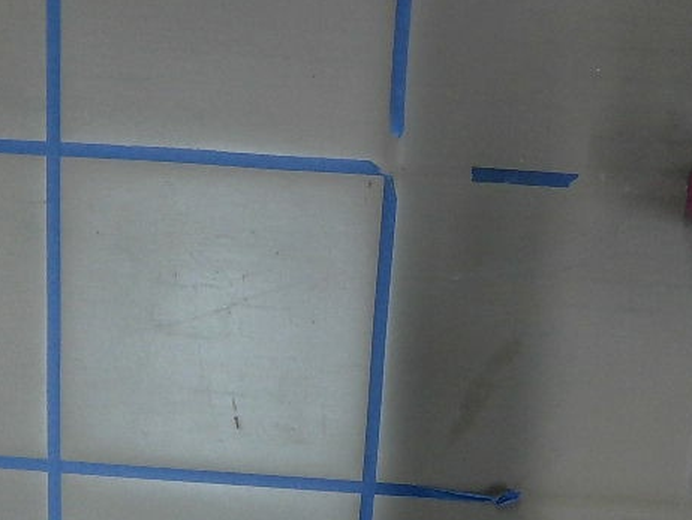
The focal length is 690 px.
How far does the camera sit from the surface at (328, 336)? The camera is 50.4 cm from the surface at (328, 336).
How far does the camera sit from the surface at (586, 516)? The camera is 51.4 cm from the surface at (586, 516).
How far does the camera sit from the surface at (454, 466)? The camera is 51.3 cm from the surface at (454, 466).
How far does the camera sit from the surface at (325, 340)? The camera is 50.4 cm from the surface at (325, 340).
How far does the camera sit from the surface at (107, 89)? The camera is 48.7 cm from the surface at (107, 89).
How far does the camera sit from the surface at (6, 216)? The camera is 50.1 cm from the surface at (6, 216).
